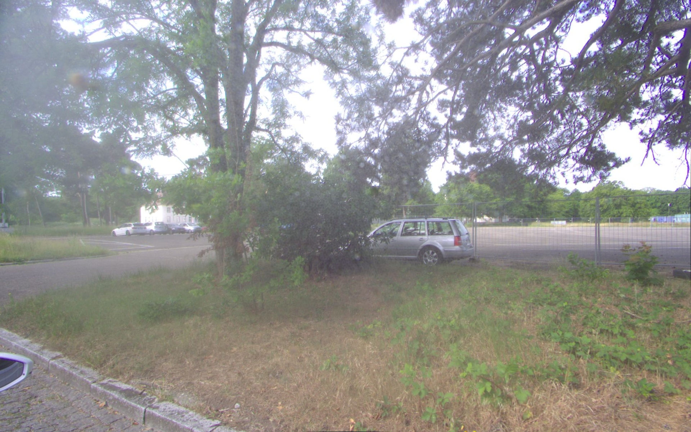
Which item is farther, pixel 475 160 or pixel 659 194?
pixel 475 160

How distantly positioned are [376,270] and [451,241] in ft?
9.21

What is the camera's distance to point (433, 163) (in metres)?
8.02

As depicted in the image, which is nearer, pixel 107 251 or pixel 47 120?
pixel 47 120

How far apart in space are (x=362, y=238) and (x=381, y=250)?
2.92 feet

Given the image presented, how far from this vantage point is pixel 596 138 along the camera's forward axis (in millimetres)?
9657

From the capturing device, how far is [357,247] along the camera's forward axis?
26.6 ft

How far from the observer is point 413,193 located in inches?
311

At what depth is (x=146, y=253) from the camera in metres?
17.1

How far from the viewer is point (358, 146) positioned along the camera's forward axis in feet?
24.3

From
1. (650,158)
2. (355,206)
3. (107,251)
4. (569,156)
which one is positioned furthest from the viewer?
(107,251)

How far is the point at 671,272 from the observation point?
9533 millimetres

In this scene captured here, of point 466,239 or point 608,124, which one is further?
point 466,239

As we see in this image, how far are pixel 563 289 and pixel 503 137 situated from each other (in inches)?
275

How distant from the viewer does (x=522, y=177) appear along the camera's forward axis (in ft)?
35.1

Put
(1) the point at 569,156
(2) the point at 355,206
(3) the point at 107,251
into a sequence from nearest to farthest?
(2) the point at 355,206 → (1) the point at 569,156 → (3) the point at 107,251

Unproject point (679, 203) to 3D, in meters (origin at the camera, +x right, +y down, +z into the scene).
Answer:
(8.59, -0.47, 9.10)

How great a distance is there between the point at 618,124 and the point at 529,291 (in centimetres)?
515

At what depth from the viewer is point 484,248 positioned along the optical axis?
1800 cm

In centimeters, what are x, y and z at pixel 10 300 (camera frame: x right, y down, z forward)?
(-674, 151, 711)

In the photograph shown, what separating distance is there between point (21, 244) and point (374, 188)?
53.8 feet

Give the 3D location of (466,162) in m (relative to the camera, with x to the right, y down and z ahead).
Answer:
(4.57, -2.20, 13.37)

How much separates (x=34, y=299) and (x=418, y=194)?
7815 millimetres
